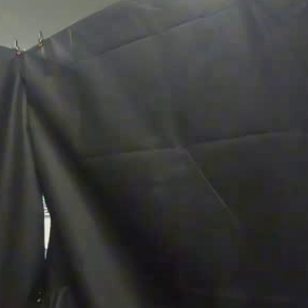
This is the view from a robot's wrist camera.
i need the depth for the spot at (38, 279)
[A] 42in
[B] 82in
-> A
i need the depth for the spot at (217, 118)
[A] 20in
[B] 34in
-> B
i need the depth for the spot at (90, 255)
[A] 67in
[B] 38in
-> B
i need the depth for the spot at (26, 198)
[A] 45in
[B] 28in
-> A
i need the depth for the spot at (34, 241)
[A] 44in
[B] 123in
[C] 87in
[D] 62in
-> A
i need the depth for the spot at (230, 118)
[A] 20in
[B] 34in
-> B
